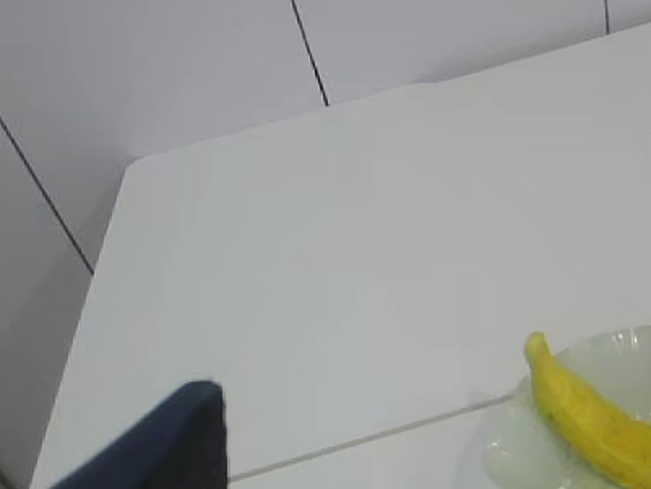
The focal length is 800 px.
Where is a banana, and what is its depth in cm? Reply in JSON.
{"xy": [617, 445], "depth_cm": 50.9}
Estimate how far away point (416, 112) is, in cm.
102.9
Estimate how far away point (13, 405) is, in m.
1.324
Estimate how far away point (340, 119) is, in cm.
106.6
